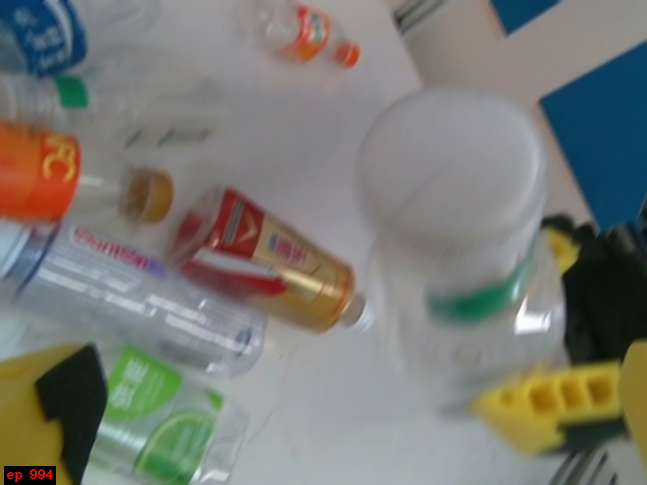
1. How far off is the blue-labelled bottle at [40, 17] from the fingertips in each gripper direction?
206 mm left, 19 mm up, 276 mm forward
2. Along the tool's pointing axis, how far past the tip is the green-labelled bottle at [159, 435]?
124 mm
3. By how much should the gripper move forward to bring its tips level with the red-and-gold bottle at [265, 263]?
243 mm
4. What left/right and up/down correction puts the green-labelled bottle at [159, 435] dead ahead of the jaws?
108 mm left, 180 mm down
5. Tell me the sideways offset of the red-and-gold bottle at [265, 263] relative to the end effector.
66 mm left
